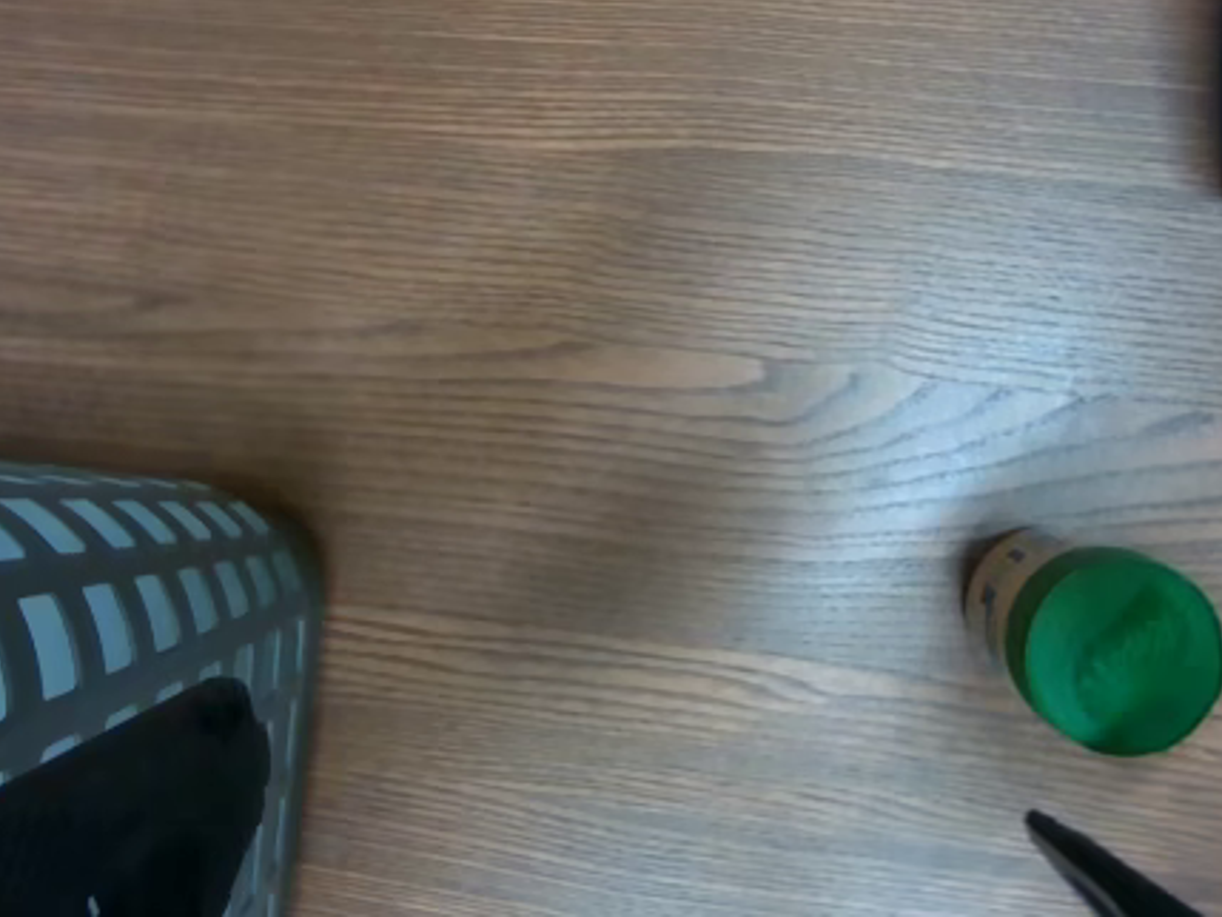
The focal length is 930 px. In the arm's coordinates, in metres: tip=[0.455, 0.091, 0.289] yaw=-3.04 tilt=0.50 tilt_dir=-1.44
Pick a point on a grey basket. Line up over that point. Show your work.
Grey basket: at (32, 593)
Going straight down, the gripper lands at: (722, 518)
Error right in the image ≈ -0.150 m
Error up in the image ≈ -0.004 m
Image right, in the arm's axes = (cos(yaw), sin(yaw)) = (cos(-3.04), sin(-3.04)) = (-0.995, -0.101)
Image up, in the arm's axes = (-sin(yaw), cos(yaw)) = (0.101, -0.995)
Move = error right · image right + error up · image up = -0.150 · (-0.995, -0.101) + (-0.004) · (0.101, -0.995) = (0.149, 0.019) m
New position = tip + move = (0.455, 0.091) + (0.149, 0.019) = (0.604, 0.110) m
Distance to move = √(0.149² + 0.019²) = 0.150 m
Lined up before the move (within 0.02 m)? 0.150 ≥ 0.02, so no
